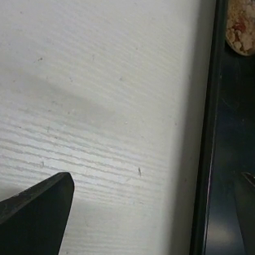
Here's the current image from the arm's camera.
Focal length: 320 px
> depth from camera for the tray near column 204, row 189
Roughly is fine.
23 centimetres
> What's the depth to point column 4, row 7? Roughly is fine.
19 centimetres
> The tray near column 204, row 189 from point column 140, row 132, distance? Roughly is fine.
6 centimetres
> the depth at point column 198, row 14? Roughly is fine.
28 centimetres
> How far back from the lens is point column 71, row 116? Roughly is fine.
20 centimetres
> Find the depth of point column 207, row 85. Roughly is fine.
26 centimetres
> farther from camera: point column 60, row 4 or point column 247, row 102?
point column 247, row 102
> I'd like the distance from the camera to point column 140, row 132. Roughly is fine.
22 centimetres
